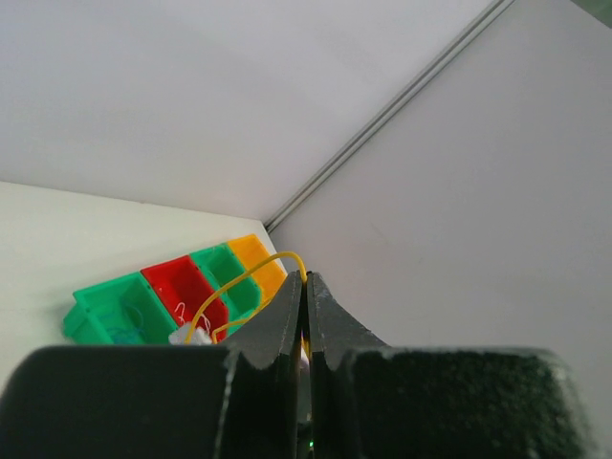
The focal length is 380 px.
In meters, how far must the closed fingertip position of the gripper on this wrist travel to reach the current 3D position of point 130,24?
0.564

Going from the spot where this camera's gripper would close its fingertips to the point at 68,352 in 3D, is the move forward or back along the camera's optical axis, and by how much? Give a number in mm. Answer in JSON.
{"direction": "back", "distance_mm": 116}

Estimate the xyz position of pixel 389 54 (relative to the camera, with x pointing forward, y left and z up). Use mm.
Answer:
(828, -181, 403)

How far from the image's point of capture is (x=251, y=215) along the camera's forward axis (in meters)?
1.134

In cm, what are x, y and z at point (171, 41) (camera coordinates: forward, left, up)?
(58.3, 21.5, 30.4)

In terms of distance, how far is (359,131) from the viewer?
102.5 cm

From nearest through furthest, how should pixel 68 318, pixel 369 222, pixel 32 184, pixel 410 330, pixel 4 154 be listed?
pixel 68 318
pixel 4 154
pixel 32 184
pixel 410 330
pixel 369 222

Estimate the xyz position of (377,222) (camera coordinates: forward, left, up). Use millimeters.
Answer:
(1009, -185, 35)

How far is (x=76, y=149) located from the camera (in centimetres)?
66.6

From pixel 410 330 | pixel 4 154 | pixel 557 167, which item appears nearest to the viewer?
pixel 4 154

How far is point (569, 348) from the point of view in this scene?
0.736 meters

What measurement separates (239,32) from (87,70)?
0.801ft

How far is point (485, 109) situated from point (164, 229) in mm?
790

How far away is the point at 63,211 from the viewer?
2.289 ft

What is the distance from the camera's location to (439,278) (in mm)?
901

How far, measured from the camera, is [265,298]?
94.4 centimetres

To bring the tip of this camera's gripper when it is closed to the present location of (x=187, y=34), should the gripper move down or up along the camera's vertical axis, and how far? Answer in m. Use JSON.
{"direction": "up", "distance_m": 0.334}

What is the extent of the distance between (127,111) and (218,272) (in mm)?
388

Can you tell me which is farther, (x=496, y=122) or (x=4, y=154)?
(x=496, y=122)

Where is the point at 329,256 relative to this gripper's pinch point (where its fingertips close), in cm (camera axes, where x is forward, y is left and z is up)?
(93.9, -6.2, -4.4)

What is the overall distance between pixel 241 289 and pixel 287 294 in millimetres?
759

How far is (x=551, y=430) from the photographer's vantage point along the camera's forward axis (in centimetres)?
2.9

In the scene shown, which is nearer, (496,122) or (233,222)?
(496,122)

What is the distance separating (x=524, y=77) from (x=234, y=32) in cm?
63.0

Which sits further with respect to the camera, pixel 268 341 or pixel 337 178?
pixel 337 178

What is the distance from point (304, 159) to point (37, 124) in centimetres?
59.9

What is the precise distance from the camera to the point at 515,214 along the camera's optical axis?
80.9 centimetres
